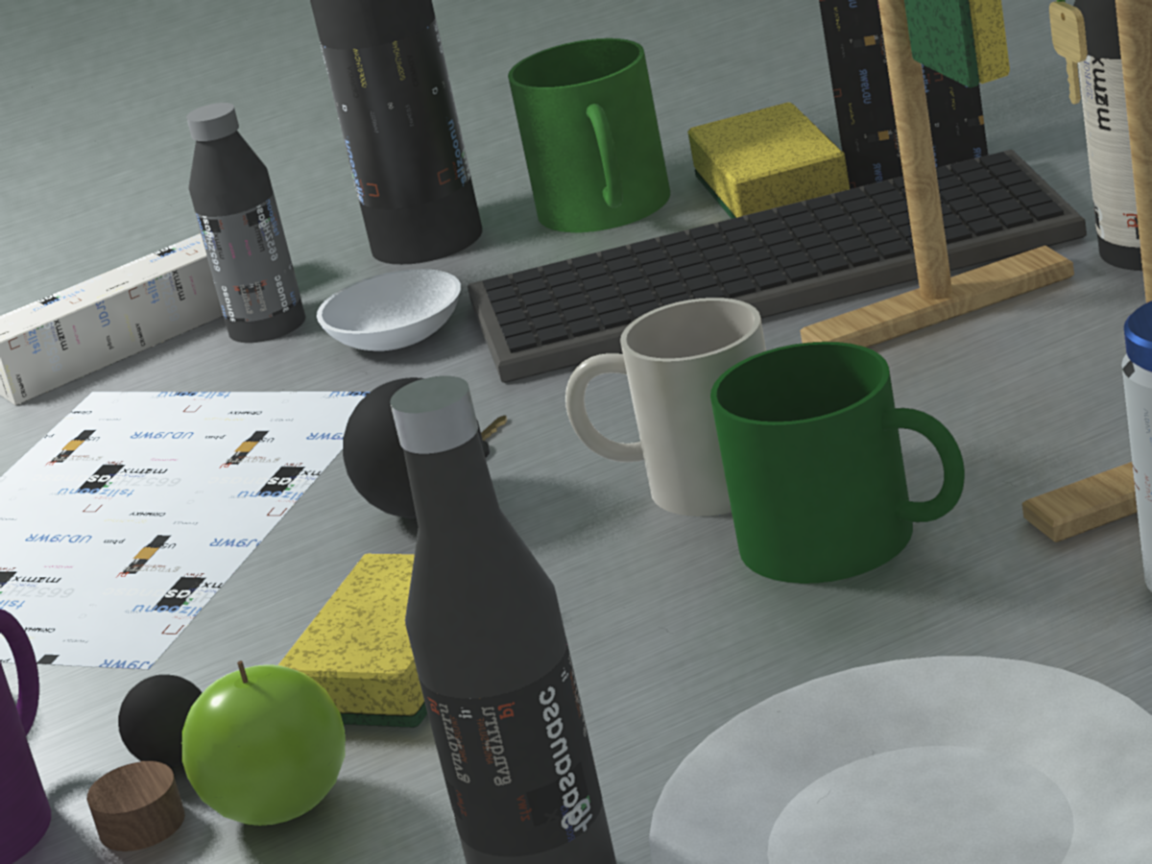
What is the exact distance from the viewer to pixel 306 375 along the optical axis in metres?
1.587

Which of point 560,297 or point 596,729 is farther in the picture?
point 560,297

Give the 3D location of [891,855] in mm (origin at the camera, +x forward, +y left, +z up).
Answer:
(1047, -126, -170)

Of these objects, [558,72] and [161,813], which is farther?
[558,72]

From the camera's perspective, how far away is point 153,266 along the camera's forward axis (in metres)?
1.678

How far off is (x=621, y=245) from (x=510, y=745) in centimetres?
71.0

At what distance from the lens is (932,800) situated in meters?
1.075

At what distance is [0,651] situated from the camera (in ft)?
4.426

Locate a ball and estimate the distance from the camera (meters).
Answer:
[156,718], 1.192 meters

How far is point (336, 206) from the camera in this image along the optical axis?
183.7 cm

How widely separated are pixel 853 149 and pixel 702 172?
11.1 centimetres

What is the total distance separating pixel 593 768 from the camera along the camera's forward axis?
3.430 feet

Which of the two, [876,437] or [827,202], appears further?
[827,202]

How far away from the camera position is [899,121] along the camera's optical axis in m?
1.441

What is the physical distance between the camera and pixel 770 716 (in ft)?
3.705

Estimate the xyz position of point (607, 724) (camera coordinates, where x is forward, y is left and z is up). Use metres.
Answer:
(1.180, -0.014, -0.132)

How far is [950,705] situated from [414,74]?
693 millimetres

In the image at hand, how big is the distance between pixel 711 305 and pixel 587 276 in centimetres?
25.4
